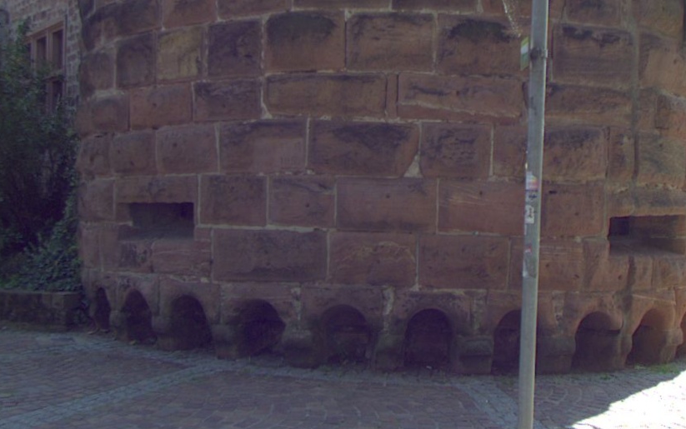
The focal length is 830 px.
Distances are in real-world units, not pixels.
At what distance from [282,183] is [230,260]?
2.59 ft

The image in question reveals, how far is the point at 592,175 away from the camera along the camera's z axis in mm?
6848

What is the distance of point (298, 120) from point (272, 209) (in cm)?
74

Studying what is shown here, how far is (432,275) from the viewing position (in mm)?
6627

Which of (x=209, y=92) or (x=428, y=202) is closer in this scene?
(x=428, y=202)

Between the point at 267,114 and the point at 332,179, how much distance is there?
2.51ft

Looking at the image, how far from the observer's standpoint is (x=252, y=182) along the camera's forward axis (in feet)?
22.6

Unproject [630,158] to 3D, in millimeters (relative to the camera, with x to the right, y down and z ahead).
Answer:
(2400, -448, 6946)

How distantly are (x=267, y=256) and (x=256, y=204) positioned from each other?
0.43 metres

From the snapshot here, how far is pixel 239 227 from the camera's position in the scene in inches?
275

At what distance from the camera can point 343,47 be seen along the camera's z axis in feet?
22.0

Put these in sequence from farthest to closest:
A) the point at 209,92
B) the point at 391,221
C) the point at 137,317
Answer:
the point at 137,317, the point at 209,92, the point at 391,221

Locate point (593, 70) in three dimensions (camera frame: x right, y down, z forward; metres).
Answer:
(2.06, -1.14, 6.85)

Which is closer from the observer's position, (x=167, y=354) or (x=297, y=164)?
(x=297, y=164)

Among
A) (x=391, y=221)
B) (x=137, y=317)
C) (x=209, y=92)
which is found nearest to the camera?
(x=391, y=221)

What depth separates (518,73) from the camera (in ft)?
21.9

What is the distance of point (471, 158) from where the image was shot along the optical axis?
6.56 metres

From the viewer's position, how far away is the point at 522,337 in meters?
7.22

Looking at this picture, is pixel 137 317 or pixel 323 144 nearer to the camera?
pixel 323 144

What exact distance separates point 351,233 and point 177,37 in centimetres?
231

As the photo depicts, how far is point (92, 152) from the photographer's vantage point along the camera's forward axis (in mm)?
8234

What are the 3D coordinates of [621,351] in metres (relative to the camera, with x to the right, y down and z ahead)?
(2.38, 1.13, 7.11)

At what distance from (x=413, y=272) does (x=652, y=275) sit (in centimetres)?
218
